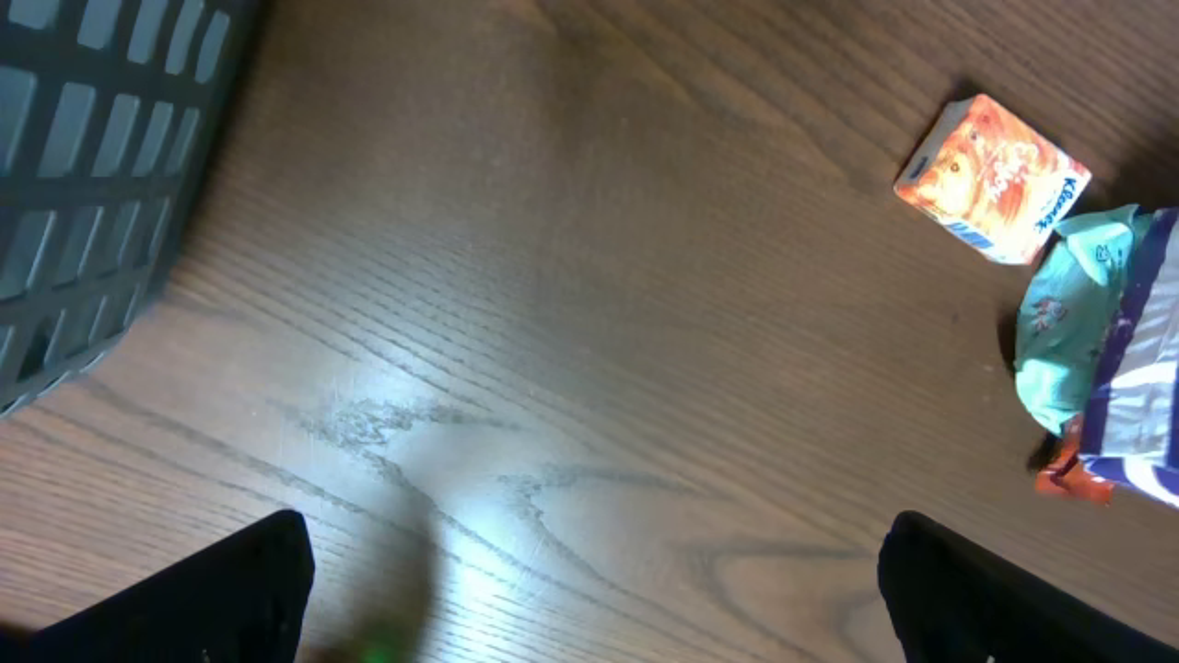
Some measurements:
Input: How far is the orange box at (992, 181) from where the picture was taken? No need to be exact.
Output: 0.28 metres
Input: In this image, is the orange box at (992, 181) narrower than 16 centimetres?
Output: Yes
